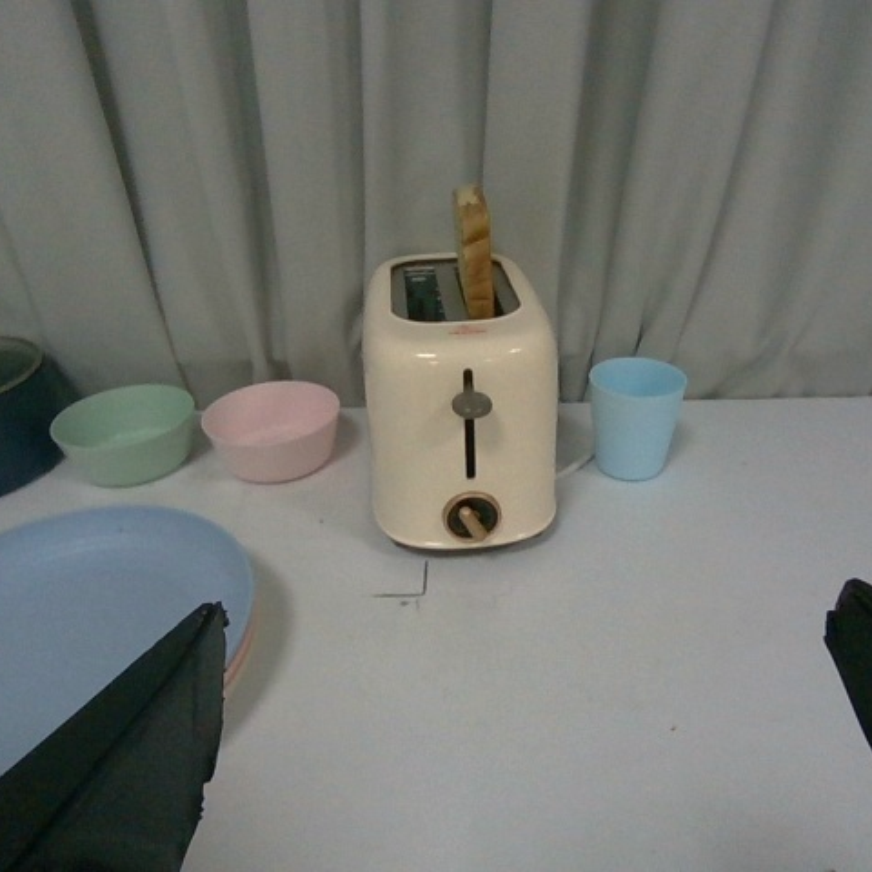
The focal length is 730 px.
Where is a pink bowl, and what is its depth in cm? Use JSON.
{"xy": [271, 427], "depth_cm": 67.1}
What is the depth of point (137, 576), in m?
0.49
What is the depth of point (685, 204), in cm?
58.6
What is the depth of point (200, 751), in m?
0.08
